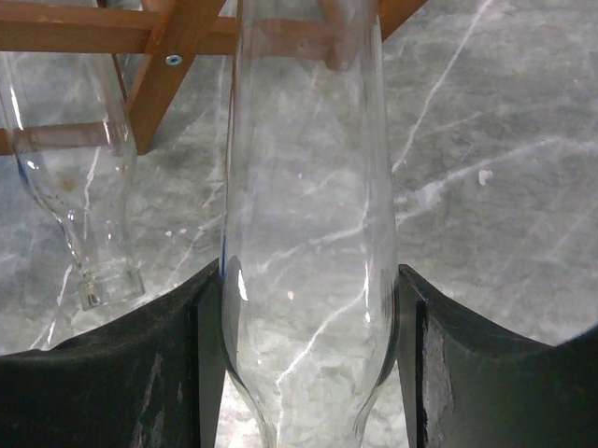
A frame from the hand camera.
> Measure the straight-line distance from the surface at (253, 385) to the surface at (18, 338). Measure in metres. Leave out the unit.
0.271
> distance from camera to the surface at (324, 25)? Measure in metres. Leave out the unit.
0.143
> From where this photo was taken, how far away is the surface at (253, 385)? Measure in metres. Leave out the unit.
0.124
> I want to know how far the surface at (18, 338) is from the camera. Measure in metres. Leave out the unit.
0.313
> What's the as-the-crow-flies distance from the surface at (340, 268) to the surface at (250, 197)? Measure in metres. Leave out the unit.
0.038
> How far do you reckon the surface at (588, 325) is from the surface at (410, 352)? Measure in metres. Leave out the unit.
0.178
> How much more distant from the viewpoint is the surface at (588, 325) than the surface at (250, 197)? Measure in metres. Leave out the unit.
0.081
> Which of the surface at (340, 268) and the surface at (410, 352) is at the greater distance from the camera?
surface at (340, 268)
